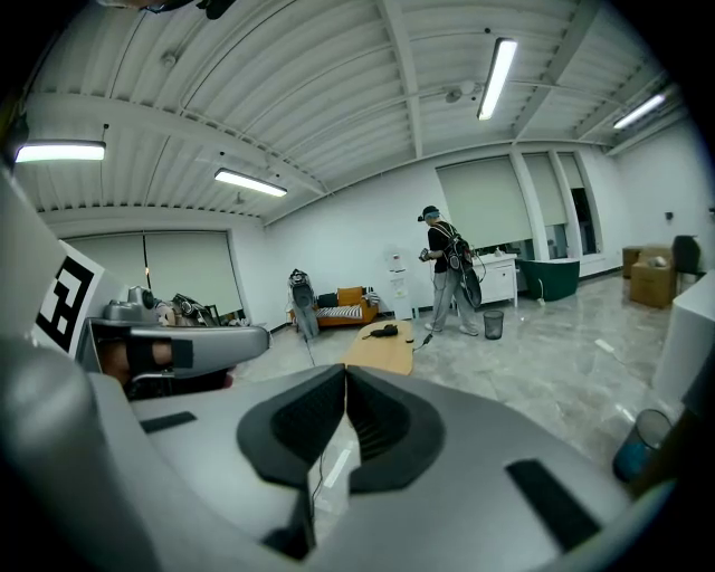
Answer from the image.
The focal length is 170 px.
- the point at (274, 248) vs the point at (267, 178) farther: The point at (274, 248)
- lens-to-point at (372, 211) distance: 299 cm
- the point at (486, 316) range from camera: 151 cm
- the point at (274, 234) distance from the point at (372, 211): 248 cm
- farther target (the point at (194, 234), the point at (274, 234)): The point at (274, 234)
